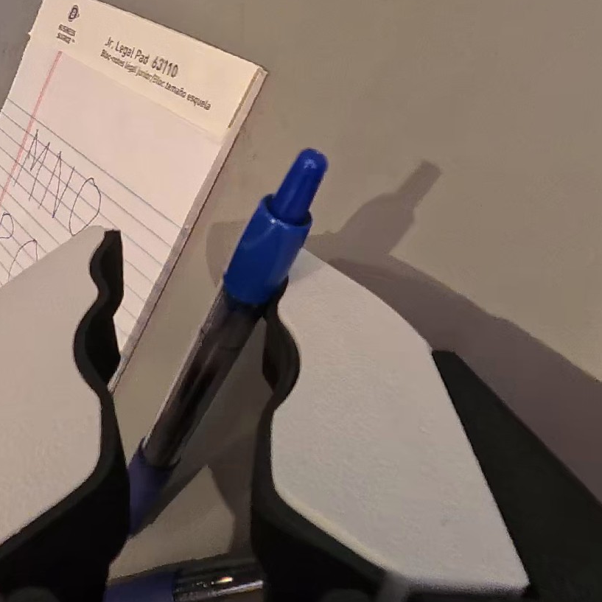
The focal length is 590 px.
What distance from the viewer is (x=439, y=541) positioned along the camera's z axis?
70mm

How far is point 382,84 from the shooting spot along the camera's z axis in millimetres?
146

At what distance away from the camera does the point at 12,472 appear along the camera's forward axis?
0.07 m

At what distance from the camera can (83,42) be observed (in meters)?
0.21

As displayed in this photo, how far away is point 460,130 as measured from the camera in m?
0.14

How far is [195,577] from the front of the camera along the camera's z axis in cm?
15.2

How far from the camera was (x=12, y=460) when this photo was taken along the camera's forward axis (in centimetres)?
6.8

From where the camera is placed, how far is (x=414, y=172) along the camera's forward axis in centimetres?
14.0
